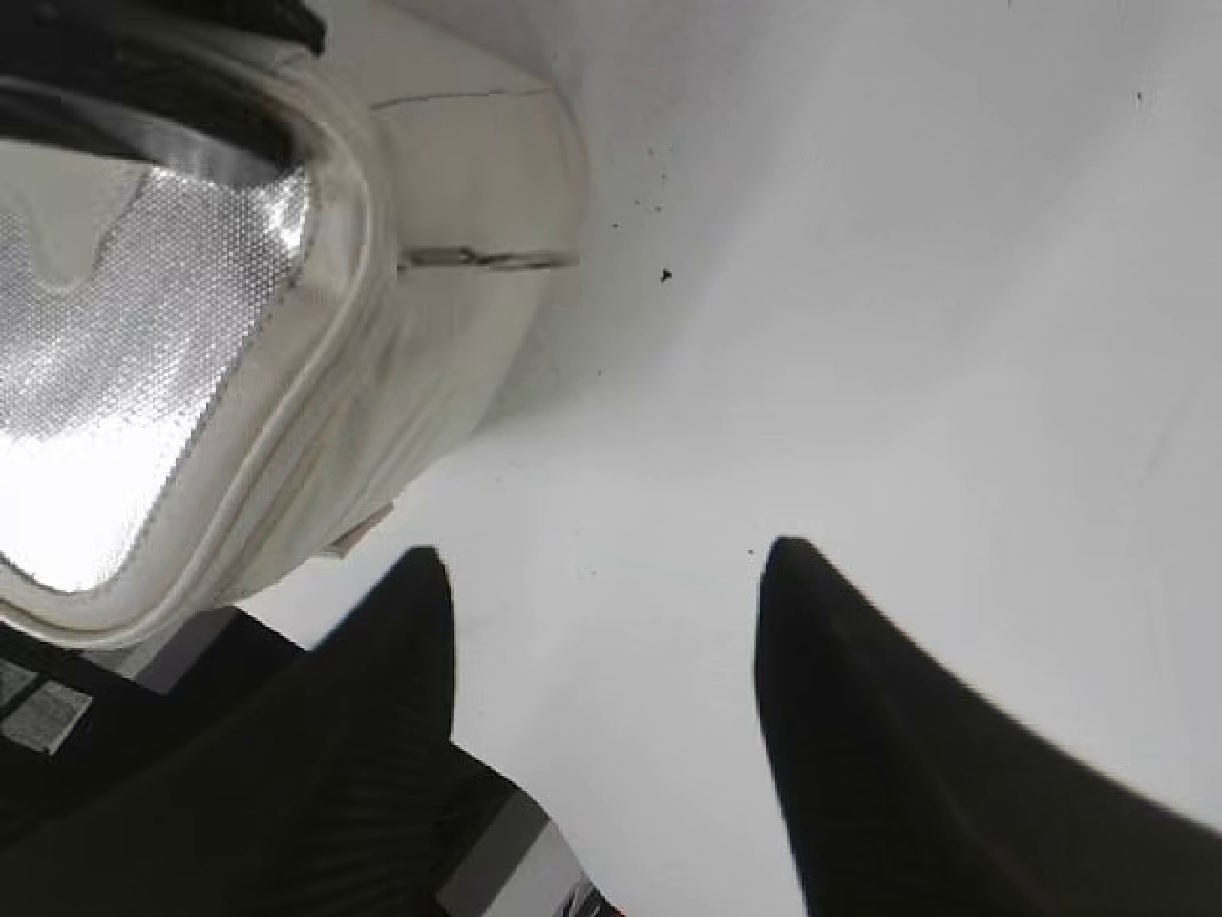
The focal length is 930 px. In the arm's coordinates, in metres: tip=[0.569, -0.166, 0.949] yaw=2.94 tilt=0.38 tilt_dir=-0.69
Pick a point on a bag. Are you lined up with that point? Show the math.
Bag: pixel (281, 258)
Where the gripper would land: (776, 384)
Error right in the image: about -0.072 m
Error up in the image: about 0.041 m
Image right, in the arm's axes = (cos(yaw), sin(yaw)) = (cos(2.94), sin(2.94)) = (-0.980, 0.200)
Image up, in the arm's axes = (-sin(yaw), cos(yaw)) = (-0.200, -0.980)
Move = error right * image right + error up * image up = -0.072 * (-0.980, 0.200) + 0.041 * (-0.200, -0.980) = (0.062, -0.055) m
New position = tip + move = (0.569, -0.166) + (0.062, -0.055) = (0.631, -0.221) m
Distance to move = sqrt(0.062^2 + (-0.055)^2) = 0.083 m
Lined up (within 0.02 m)? 0.083 >= 0.02, so no
